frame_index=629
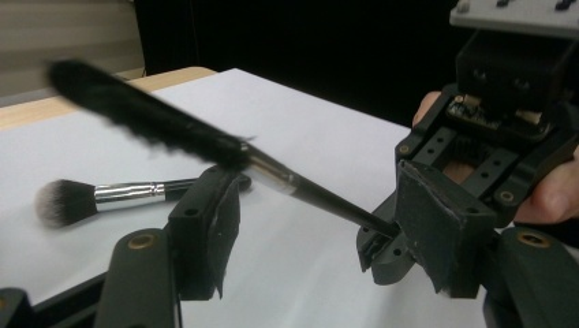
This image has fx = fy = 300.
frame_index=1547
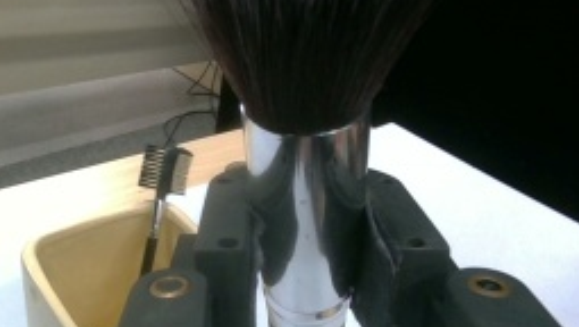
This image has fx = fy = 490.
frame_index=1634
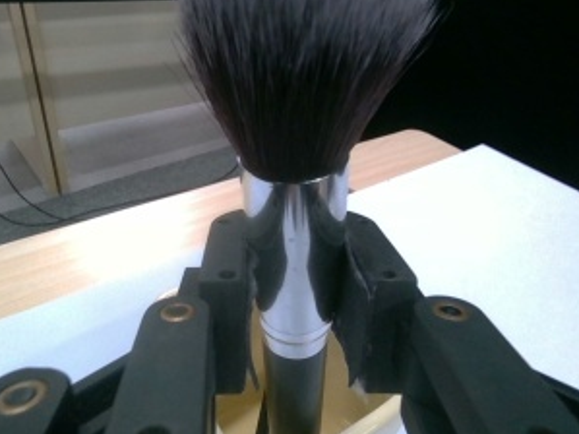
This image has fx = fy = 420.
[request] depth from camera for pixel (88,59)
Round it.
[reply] 1.2 metres
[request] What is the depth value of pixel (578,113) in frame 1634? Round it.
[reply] 0.9 metres
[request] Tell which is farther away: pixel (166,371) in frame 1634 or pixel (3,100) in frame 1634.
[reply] Pixel (3,100) in frame 1634
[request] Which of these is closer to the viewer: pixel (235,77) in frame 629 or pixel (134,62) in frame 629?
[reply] Pixel (235,77) in frame 629
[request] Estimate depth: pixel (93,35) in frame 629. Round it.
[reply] 1.4 metres
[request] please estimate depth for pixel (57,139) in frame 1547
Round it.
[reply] 1.7 metres
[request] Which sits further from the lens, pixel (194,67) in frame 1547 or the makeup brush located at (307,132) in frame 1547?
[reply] Pixel (194,67) in frame 1547
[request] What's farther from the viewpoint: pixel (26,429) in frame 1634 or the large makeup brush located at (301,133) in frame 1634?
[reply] The large makeup brush located at (301,133) in frame 1634
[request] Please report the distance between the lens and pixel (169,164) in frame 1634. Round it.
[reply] 1.7 metres
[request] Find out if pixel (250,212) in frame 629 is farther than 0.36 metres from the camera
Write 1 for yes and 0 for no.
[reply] 0
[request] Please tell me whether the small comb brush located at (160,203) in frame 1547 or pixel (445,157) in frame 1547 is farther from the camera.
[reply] Pixel (445,157) in frame 1547
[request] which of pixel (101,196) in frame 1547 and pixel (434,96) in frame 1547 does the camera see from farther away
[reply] Pixel (434,96) in frame 1547
